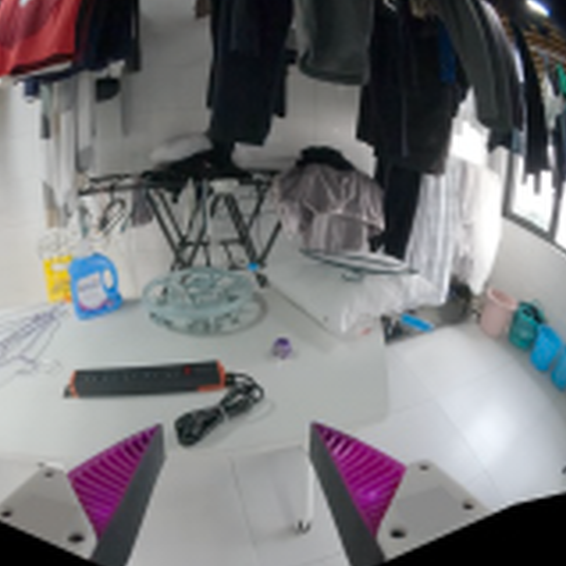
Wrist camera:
Q1. Tell me the distance from the camera to the surface at (5, 368). Round it. Reply in plain English.
A1. About 0.5m from the camera.

Q2. Tell me how far into the scene the surface at (40, 112) sits, measured from the camera. Round it. Reply in plain English.
A2. Looks like 0.8m.

Q3. Depth check: which is nearer the camera, the surface at (446, 375) or the surface at (322, 215)? Reply in plain English.
A3. That's the surface at (322, 215).

Q4. Compute the depth of the surface at (414, 364) in camera coordinates. Round it. Reply in plain English.
A4. Looks like 2.0m.

